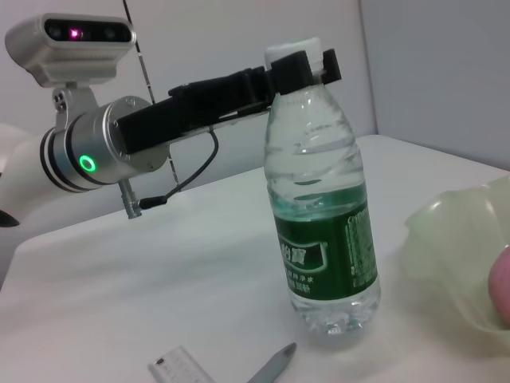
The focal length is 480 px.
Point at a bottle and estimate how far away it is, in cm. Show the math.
Position in the image: (312, 163)
Endpoints: (292, 44), (342, 334)
Size in pixels = sqrt((342 - 292)**2 + (334 - 44)**2) = 294 px
Actual size ~ 18.4 cm
Depth = focal length * actual size / size in pixels = 480 * 18.4 / 294 = 30.0 cm
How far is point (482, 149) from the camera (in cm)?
61.9
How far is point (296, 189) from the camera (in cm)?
28.3
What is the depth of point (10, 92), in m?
0.68
